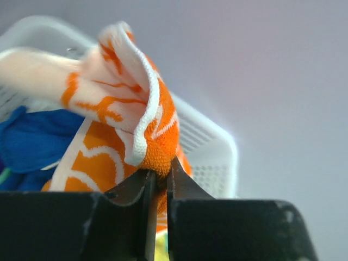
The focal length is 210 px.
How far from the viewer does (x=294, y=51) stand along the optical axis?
0.727 ft

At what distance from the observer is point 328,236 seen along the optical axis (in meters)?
0.456

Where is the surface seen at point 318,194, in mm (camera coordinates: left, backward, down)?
(-257, -372, 111)

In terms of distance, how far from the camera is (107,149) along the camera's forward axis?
154 millimetres

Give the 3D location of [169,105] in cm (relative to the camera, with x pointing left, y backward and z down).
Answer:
(0.3, -13.4, -1.7)

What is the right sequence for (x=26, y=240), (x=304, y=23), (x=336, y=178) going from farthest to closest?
(x=336, y=178) > (x=304, y=23) > (x=26, y=240)

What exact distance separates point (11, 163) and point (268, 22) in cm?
28.7

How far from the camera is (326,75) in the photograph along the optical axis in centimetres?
22.4

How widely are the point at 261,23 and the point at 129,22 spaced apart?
167mm

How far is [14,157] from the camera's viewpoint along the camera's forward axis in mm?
205

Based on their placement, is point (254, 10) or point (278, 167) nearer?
point (254, 10)

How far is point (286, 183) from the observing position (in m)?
0.389

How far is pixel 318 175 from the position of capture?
1.106 feet

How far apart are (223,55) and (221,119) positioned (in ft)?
0.373

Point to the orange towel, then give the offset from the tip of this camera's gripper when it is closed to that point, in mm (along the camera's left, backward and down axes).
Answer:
(136, 109), offset (18, 10, -33)

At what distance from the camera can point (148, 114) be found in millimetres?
116

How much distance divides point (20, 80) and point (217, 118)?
0.269 metres

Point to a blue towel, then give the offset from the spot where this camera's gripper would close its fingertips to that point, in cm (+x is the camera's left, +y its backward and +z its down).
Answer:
(32, 141), offset (13.9, -6.9, -0.8)

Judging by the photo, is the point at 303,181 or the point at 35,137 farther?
the point at 303,181
